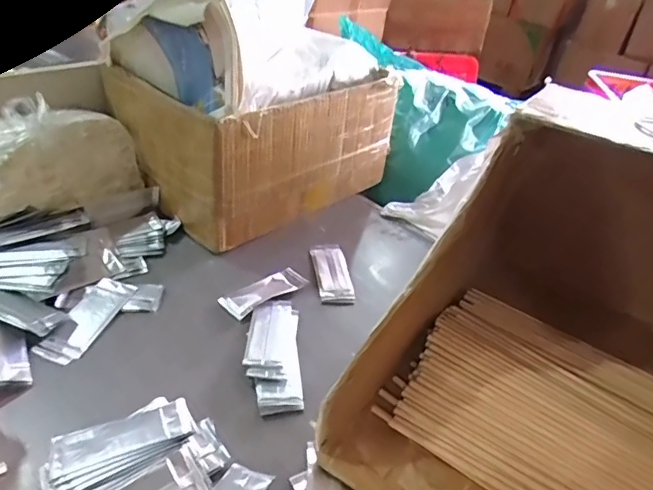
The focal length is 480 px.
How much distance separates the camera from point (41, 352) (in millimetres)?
553

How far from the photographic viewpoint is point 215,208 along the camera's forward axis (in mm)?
684

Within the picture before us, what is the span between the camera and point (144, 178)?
0.793 m

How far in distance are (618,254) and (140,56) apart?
0.729 m

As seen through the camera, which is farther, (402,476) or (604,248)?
(604,248)

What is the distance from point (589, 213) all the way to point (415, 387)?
1.103 ft

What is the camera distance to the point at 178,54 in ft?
2.153

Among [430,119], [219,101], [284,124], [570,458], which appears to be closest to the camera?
[570,458]

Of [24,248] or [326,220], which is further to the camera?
[326,220]

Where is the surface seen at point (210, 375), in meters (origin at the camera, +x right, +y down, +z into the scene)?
(-0.132, 0.148, 0.550)

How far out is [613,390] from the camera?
21.94 inches

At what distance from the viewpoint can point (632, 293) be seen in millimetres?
702

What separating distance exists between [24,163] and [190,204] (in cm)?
22.5

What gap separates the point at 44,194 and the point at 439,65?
1430 mm

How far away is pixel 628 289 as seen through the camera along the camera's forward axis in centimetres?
70.2

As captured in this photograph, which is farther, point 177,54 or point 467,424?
point 177,54

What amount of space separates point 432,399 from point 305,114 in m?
0.430

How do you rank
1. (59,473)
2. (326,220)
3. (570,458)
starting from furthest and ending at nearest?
(326,220) → (570,458) → (59,473)

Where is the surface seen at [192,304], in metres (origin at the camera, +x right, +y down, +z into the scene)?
(-0.180, 0.079, 0.648)

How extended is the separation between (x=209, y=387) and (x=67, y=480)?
15.9 cm

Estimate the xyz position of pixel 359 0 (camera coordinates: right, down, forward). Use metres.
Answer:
(0.139, -1.036, 2.052)

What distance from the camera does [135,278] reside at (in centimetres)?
67.0

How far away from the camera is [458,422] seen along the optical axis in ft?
1.653
